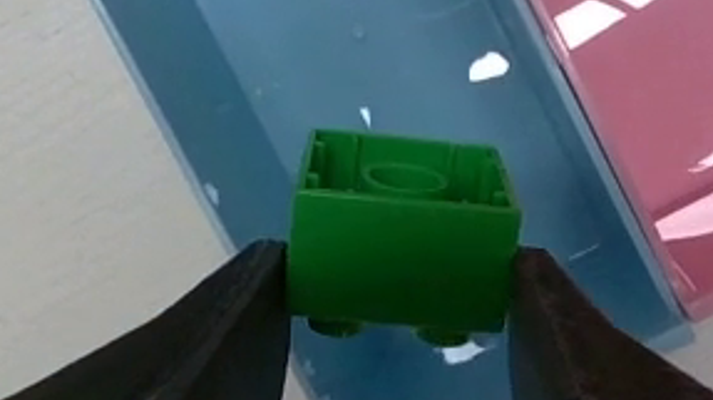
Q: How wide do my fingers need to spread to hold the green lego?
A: Roughly 3.1 cm.
